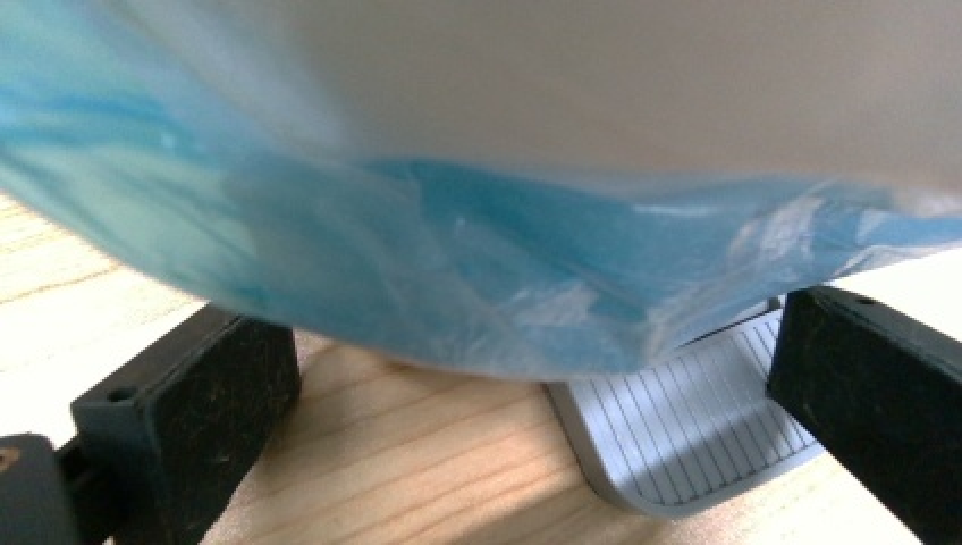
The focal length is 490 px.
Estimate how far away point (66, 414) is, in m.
0.091
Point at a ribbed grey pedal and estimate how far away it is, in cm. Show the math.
Location: (690, 418)
Edge pixels: (579, 463), (767, 397)
Size in pixels = sqrt((767 - 579)**2 + (463 - 397)**2) = 199 px
True size ~ 3.7 cm
Distance from the camera = focal length * true size / size in pixels = 490 * 3.7 / 199 = 9.1 cm
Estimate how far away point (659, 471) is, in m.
0.096
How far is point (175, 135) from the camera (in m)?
0.090
